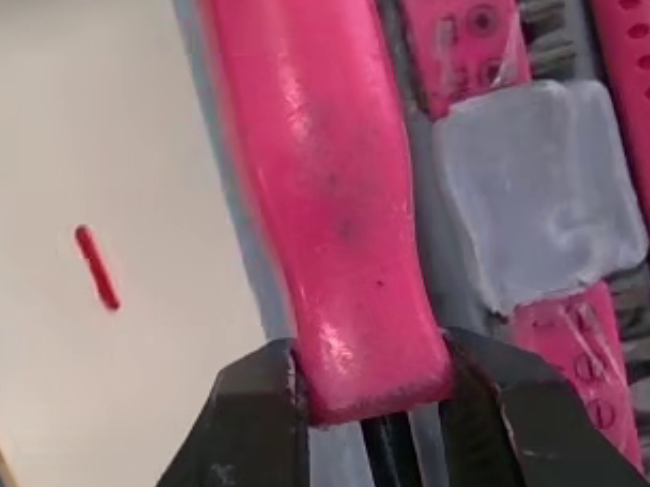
Taking depth into account, the point at (65,176) and the smooth pink-handled screwdriver at pixel (296,101) are 7.3 cm apart.
Comparing the smooth pink-handled screwdriver at pixel (296,101) and the point at (584,30), the smaller distance from the camera belongs to the smooth pink-handled screwdriver at pixel (296,101).
From the look of it, the point at (65,176) is 15.0 cm from the camera.
Taking depth into account, the point at (544,193) and the point at (584,30) are 2.6 cm apart.
The camera is separated from the point at (86,9) by 14.7 cm.
The estimated distance from the point at (407,315) to the point at (86,9) is 8.9 cm.
How much farther the point at (544,193) is than the point at (407,315) from the camera: 3.4 cm.
